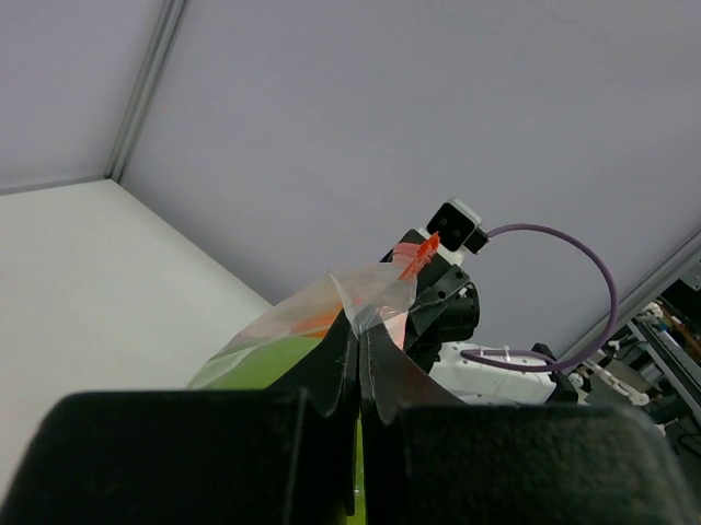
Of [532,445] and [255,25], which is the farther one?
[255,25]

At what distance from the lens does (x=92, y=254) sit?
0.756 m

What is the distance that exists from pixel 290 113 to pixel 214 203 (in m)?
0.269

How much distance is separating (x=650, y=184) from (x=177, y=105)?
90.5 centimetres

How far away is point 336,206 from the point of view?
0.862m

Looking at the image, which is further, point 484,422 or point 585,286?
point 585,286

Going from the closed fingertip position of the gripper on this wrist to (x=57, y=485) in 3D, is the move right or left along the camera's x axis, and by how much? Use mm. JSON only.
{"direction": "left", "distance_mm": 22}

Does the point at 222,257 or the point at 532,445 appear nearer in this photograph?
the point at 532,445

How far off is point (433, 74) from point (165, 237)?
2.047 ft

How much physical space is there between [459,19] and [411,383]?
77.0cm

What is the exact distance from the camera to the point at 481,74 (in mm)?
719

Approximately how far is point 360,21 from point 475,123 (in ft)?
0.885

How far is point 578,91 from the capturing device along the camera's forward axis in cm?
68.7

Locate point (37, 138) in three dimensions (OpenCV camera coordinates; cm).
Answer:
(-57.5, -22.6, 76.3)

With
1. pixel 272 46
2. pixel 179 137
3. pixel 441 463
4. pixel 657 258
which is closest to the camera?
pixel 441 463

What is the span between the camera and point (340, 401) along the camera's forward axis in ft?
0.239

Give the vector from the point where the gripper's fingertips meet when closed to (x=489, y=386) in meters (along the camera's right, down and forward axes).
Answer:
(0.170, 0.140, 0.398)

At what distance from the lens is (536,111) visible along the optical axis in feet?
2.339

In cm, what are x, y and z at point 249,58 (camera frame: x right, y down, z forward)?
(-20.6, -39.5, 82.0)

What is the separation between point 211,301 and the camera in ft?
2.732

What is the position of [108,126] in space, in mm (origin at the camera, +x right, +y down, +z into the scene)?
(-518, -287, 888)

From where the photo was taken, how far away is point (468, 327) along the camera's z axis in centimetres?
49.9

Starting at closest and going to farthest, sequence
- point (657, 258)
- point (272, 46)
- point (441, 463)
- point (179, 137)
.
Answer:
point (441, 463), point (657, 258), point (272, 46), point (179, 137)

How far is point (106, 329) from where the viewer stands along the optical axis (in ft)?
2.144

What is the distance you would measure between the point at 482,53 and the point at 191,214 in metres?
0.682

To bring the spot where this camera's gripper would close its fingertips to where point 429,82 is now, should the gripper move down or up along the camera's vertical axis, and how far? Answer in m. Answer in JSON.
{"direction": "up", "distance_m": 0.336}

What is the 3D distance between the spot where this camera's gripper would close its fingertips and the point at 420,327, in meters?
0.248
